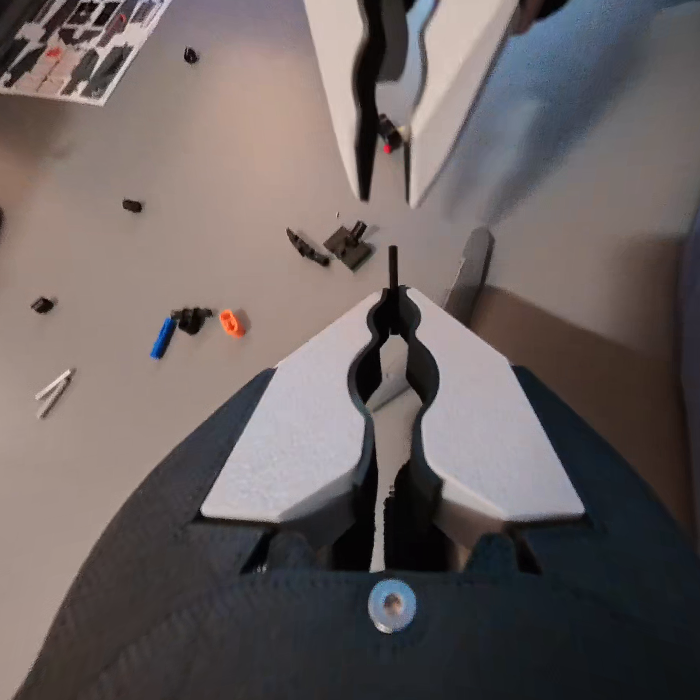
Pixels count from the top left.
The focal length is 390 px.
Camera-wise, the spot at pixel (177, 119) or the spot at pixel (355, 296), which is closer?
spot at pixel (355, 296)
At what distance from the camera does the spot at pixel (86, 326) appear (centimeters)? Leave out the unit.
25.9
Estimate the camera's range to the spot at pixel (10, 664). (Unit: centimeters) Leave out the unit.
21.0
